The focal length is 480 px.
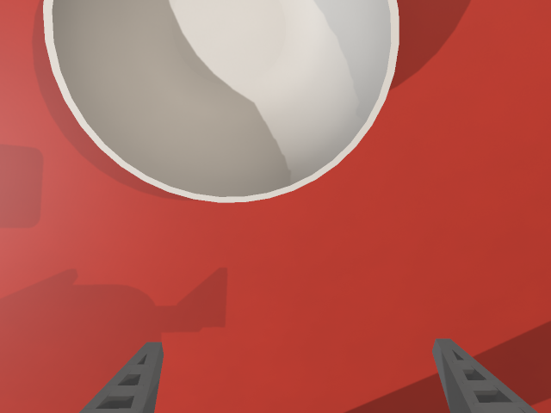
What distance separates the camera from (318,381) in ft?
1.176

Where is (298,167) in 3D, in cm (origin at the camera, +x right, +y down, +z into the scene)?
(1.0, -1.8, 21.5)

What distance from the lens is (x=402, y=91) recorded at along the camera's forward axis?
236mm

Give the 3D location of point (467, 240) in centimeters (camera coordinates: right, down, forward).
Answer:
(11.6, 2.1, 29.0)

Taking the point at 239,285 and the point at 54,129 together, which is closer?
the point at 54,129

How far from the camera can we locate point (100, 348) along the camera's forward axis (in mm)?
327

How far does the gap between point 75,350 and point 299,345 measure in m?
0.153

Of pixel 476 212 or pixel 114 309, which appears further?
pixel 114 309

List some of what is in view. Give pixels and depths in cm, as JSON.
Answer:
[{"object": "bowl", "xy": [224, 86], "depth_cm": 22.6}]

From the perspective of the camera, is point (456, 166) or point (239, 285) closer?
point (456, 166)

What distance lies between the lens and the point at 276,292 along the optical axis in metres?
0.306

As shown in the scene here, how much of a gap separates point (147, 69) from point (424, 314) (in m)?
0.234

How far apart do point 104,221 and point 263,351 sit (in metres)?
0.144

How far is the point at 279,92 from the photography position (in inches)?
8.94

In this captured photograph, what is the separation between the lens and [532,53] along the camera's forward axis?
22.8cm

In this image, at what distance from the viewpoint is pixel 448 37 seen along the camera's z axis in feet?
0.729

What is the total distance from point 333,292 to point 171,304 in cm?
10.4

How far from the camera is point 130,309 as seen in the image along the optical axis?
308 mm
